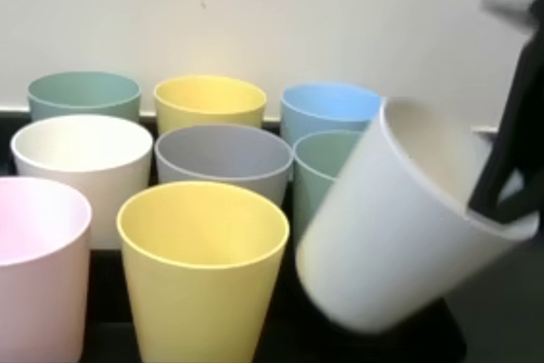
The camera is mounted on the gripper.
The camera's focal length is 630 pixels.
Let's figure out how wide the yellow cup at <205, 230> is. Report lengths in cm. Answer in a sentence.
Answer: Measured across, the yellow cup at <205, 230> comes to 6.3 centimetres.
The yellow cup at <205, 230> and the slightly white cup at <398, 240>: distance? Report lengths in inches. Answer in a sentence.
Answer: Measured in 3D, the distance from the yellow cup at <205, 230> to the slightly white cup at <398, 240> is 4.0 inches.
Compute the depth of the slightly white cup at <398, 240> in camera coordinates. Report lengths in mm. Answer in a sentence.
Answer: The depth of the slightly white cup at <398, 240> is 238 millimetres.
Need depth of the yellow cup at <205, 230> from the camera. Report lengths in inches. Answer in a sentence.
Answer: The distance between the lens and the yellow cup at <205, 230> is 12.0 inches.
